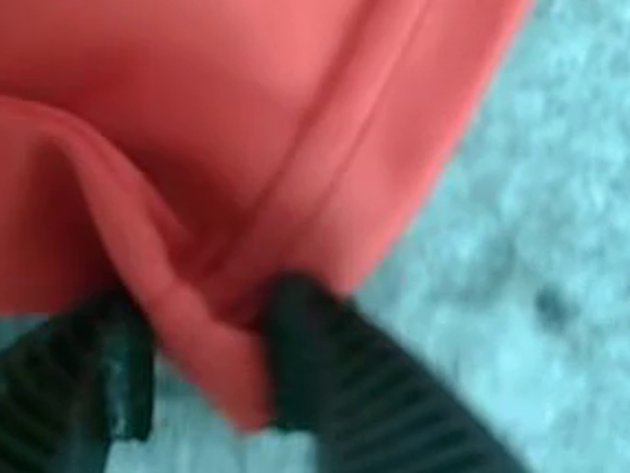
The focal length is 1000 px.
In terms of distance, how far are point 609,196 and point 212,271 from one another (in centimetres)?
5.1

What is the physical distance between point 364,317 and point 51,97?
0.150 ft

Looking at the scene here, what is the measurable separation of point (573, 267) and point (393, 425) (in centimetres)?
4.0

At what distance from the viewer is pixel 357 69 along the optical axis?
118 mm

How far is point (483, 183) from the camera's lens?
0.13 m

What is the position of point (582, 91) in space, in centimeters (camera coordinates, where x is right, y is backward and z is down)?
(3.4, -12.8, -1.8)

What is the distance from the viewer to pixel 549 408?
130mm

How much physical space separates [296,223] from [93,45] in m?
0.03

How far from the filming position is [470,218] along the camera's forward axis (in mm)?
128

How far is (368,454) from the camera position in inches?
3.84

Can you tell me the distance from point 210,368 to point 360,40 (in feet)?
0.14

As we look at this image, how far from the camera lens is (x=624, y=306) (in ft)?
0.43

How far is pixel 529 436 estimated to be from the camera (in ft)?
0.43

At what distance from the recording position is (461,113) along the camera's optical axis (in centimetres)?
12.1

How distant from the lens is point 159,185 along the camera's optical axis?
12.0 cm

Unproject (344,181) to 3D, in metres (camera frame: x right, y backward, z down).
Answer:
(0.004, -0.119, -0.006)

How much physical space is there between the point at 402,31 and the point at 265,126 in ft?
0.07

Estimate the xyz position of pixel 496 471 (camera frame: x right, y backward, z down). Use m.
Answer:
(0.016, -0.096, 0.021)
